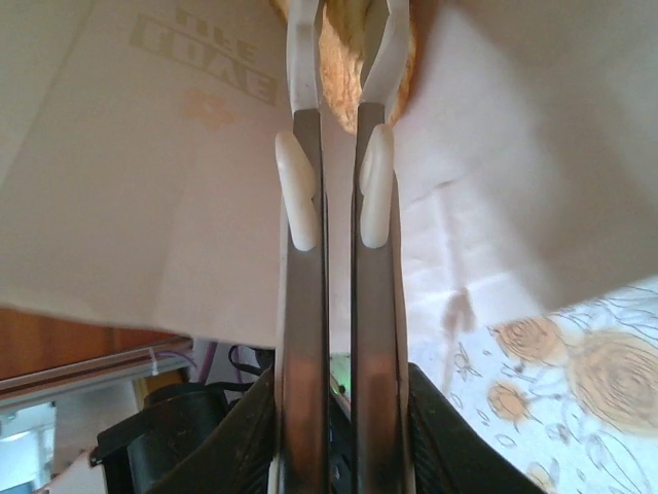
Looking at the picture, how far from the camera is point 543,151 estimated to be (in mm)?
165

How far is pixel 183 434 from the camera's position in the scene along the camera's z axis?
250 millimetres

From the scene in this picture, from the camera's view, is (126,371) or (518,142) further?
(126,371)

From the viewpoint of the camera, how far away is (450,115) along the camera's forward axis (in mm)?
200

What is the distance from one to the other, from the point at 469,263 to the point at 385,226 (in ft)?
0.414

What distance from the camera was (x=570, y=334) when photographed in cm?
16.4

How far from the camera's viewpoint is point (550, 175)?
164 mm

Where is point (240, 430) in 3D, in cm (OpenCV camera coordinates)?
(-1.4, 2.9, 6.4)

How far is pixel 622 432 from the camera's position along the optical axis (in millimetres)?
152

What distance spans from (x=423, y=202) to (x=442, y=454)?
0.581ft

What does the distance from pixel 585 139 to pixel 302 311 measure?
135mm

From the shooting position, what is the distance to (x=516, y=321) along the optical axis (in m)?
0.183

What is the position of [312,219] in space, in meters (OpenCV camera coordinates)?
(-0.004, -0.007, 0.090)

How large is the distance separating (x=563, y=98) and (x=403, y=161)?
0.291ft

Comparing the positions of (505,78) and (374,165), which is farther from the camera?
(505,78)

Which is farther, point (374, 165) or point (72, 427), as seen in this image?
point (72, 427)

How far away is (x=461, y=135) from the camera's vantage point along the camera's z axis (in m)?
0.197

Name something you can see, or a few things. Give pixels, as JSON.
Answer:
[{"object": "paper bag", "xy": [155, 185]}]
